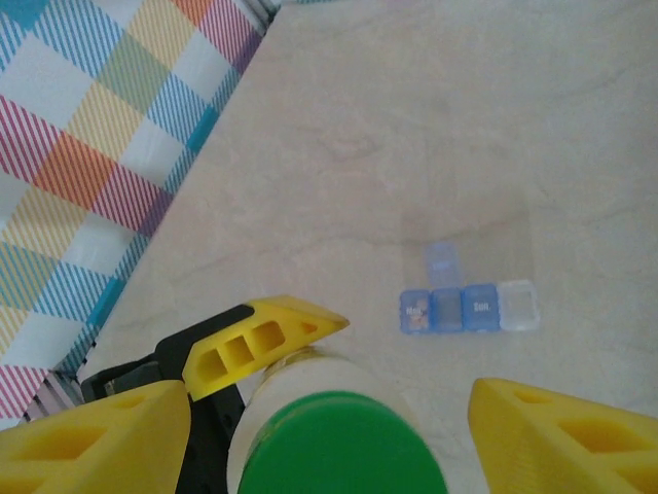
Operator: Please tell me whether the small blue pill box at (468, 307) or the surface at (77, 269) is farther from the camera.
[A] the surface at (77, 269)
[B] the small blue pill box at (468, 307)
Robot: A
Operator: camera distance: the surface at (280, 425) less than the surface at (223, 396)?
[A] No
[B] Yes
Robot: B
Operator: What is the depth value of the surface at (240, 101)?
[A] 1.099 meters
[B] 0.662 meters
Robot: B
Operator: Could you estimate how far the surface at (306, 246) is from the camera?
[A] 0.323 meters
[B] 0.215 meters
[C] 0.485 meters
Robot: C
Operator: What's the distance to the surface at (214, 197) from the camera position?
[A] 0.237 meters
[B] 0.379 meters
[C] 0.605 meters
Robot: C
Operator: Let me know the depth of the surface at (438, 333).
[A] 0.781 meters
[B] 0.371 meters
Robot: B
